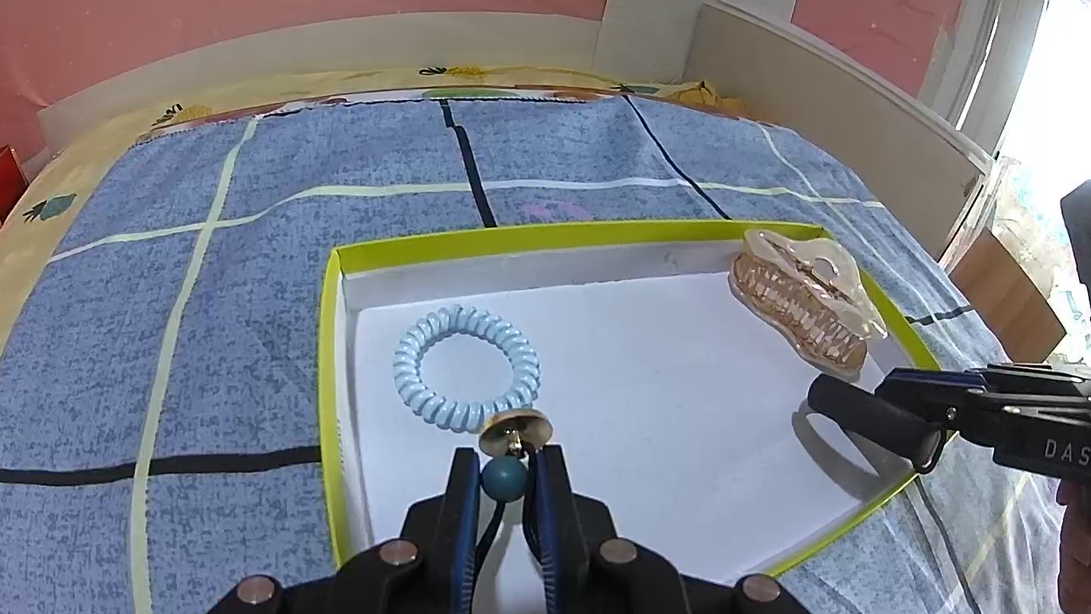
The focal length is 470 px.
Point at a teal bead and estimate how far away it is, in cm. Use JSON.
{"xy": [505, 477], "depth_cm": 11.1}
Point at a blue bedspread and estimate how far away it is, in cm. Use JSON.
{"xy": [140, 470], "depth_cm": 12.7}
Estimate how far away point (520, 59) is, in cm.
114.8
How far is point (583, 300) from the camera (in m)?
0.208
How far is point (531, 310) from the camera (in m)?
0.200
